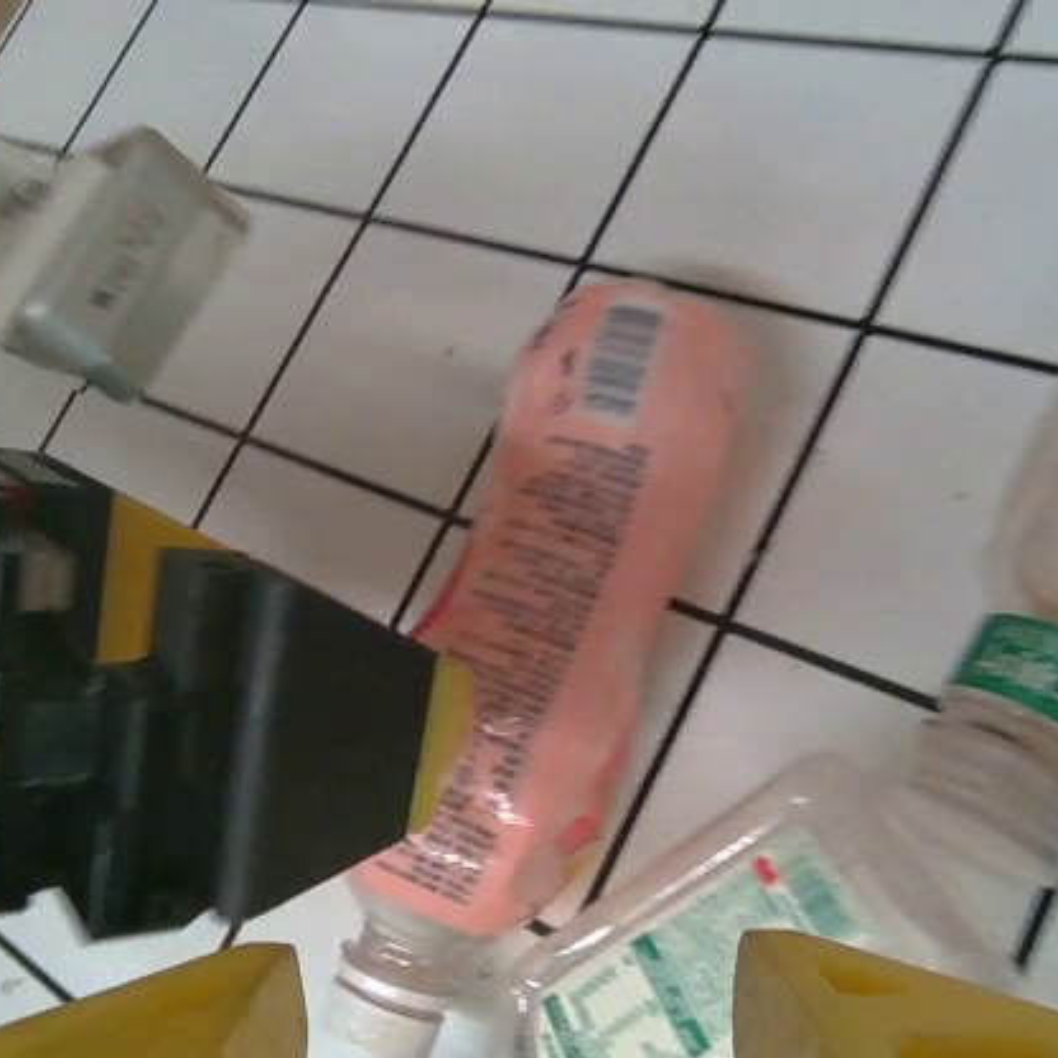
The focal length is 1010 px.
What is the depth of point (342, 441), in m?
0.363
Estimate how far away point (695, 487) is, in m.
0.255
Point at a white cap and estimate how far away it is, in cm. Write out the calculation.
Position in the image: (377, 1016)
Endpoints: (329, 998), (435, 1036)
Apparent size = √((435 − 329)² + (1036 − 998)²) = 113 px
True size ≈ 2.8 cm
Distance = focal length × true size / apparent size = 1010 × 2.8 / 113 = 25.0 cm
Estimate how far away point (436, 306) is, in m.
0.366
